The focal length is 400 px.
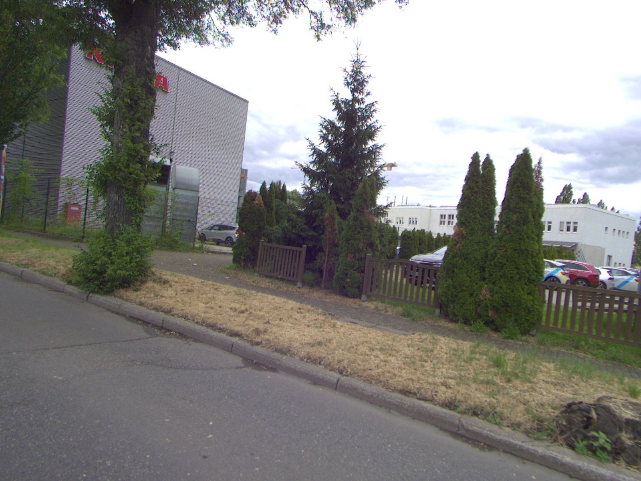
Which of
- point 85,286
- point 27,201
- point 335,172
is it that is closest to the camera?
point 85,286

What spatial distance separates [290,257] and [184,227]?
390 inches

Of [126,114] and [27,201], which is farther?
[27,201]

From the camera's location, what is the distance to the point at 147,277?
791 cm

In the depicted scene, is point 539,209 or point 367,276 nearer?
point 539,209

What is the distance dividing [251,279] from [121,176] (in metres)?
4.95

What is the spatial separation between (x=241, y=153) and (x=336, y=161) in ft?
81.9

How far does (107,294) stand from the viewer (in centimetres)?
734

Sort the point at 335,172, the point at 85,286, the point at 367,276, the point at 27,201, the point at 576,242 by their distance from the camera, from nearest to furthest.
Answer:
1. the point at 85,286
2. the point at 367,276
3. the point at 335,172
4. the point at 27,201
5. the point at 576,242

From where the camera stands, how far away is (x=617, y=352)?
6.51m

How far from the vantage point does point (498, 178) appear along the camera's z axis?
835 centimetres

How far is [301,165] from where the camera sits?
43.4ft

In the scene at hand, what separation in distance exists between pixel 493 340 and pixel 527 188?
2.96 metres

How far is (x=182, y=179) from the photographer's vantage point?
68.1 feet

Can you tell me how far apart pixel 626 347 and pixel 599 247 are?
2450 inches

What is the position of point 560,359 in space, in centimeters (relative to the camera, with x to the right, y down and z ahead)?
(391, 186, 615)

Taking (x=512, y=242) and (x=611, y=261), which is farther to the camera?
(x=611, y=261)

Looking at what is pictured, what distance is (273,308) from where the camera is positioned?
280 inches

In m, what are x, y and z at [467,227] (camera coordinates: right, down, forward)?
(3.10, -0.27, 8.16)

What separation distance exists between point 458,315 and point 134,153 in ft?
23.4

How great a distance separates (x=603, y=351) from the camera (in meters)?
6.73

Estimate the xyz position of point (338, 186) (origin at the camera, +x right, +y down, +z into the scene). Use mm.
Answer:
(572, -1616, 12461)

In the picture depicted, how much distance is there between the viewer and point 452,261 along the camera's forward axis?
26.7 ft
